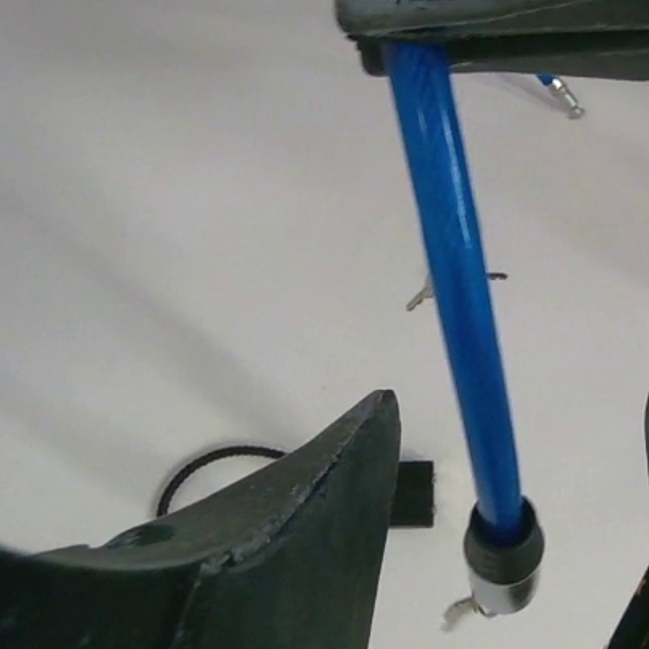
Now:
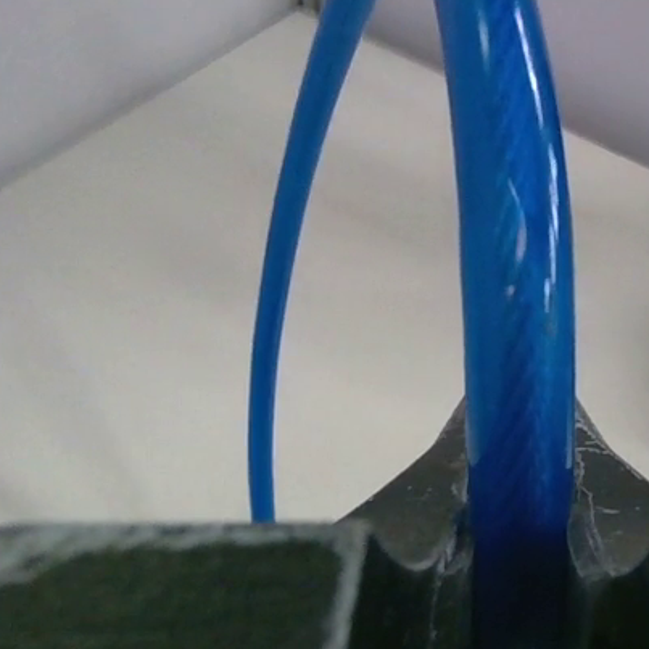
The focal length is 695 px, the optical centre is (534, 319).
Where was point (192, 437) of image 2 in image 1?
[122, 176]
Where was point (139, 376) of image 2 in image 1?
[51, 95]
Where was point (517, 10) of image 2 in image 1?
moved
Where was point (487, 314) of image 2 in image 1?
moved
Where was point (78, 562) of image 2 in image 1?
on the gripper
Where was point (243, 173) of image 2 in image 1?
out of view
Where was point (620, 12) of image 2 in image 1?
out of view
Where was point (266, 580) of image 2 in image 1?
on the gripper
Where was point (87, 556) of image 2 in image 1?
on the gripper
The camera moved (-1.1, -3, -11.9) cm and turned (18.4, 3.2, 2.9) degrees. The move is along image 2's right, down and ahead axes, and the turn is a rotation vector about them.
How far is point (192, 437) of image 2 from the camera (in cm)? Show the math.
Match in image 1: (122, 176)
Lens distortion: small
Without the rotation = (122, 176) rotated by (-18.4, -3.2, -2.9) degrees = (71, 423)
Shift in x = 71 − 192 = -121 px
Pixels from centre = 71 − 534 = -463 px
Depth = (focal length × move right − pixels from centre × move ahead) ÷ shift = (695 × (-1.1) − (-463) × (-11.9)) ÷ (-121) = (-764.5 − 5509.7) ÷ (-121) = -6274.2 ÷ (-121) = 51.9 cm
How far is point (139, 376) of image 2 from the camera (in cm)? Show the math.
Match in image 1: (51, 95)
Lens distortion: too large to triangulate
Depth ≈ 53.9 cm
